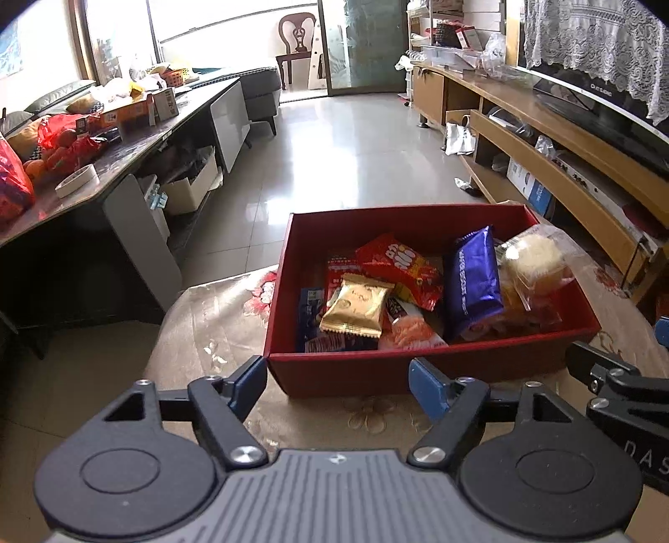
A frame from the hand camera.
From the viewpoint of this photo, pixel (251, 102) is 51.4 inches away.
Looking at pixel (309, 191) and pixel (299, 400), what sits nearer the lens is pixel (299, 400).
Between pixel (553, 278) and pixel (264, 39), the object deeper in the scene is pixel (264, 39).
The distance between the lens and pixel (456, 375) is 8.8 inches.
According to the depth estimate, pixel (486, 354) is 7.9 inches from the camera.
